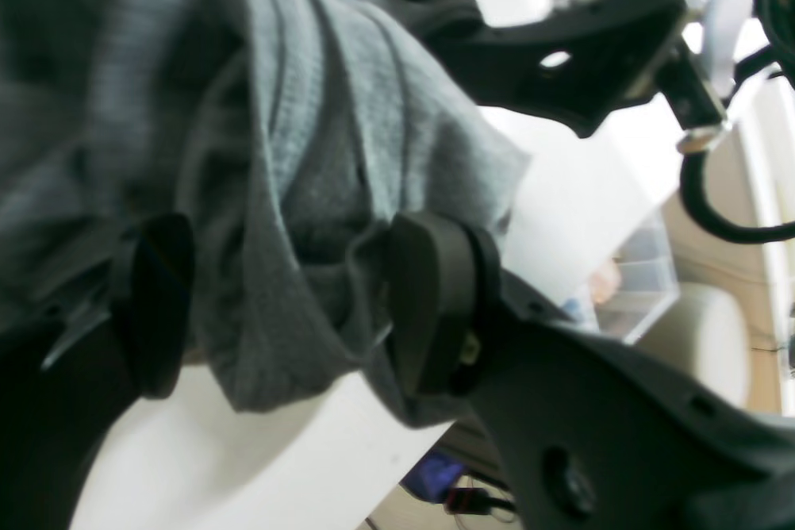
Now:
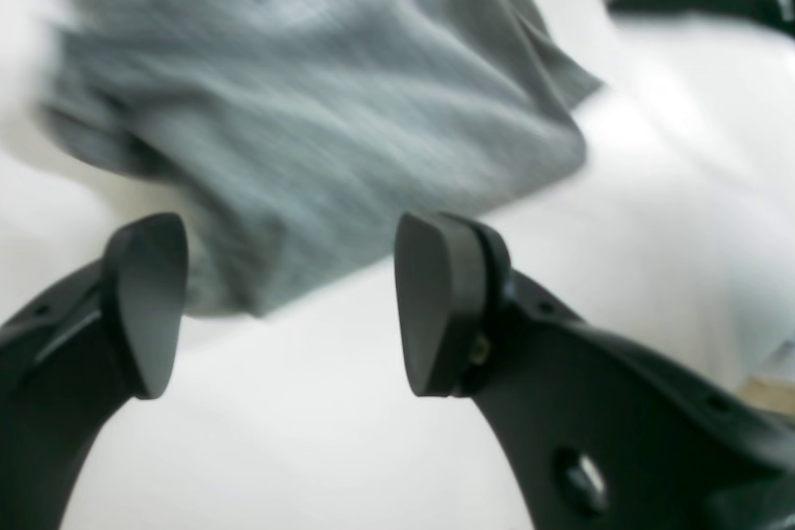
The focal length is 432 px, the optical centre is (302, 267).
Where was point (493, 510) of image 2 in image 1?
[292, 528]
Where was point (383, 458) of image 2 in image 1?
[140, 487]
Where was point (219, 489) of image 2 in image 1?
out of view
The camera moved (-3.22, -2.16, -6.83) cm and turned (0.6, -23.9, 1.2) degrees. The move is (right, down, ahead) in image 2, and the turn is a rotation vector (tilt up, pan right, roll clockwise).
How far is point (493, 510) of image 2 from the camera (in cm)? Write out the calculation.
In image 1: (292, 528)
Lens distortion: small
With the camera's turn undone = (292, 528) rotated by (-0.6, 23.9, -1.2) degrees = (489, 555)
Shift in y = 555 - 510 = 45 px
Pixels from centre = 555 - 267 = 288 px
Depth = (focal length * move down - pixels from centre * move ahead) / shift = (432 * (-2.16) - 288 * (-6.83)) / 45 = (-933.12 - (-1967.04)) / 45 = 1033.92 / 45 = 23.0 cm
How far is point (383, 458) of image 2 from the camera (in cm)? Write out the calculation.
In image 1: (140, 487)
Lens distortion: small
With the camera's turn undone = (140, 487) rotated by (-0.6, 23.9, -1.2) degrees = (331, 481)
Shift in x = 331 - 383 = -52 px
Pixels from centre = 331 - 302 = 29 px
Depth = (focal length * move right - pixels from centre * move ahead) / shift = (432 * (-3.22) - 29 * (-6.83)) / (-52) = (-1391.04 - (-198.07)) / (-52) = -1192.97 / (-52) = 22.9 cm
